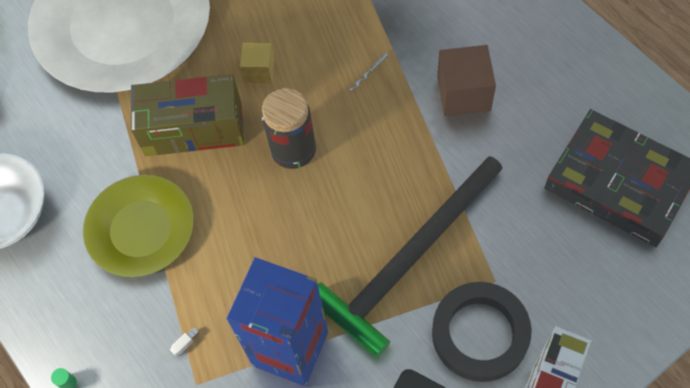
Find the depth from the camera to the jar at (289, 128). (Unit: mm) 1078
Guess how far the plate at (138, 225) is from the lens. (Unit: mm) 1145
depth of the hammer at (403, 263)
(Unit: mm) 1084
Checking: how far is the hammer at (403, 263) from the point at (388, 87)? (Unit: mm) 268
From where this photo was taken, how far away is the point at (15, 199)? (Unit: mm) 1170
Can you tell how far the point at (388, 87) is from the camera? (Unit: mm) 1221
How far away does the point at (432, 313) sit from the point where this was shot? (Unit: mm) 1081
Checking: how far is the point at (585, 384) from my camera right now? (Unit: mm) 1036
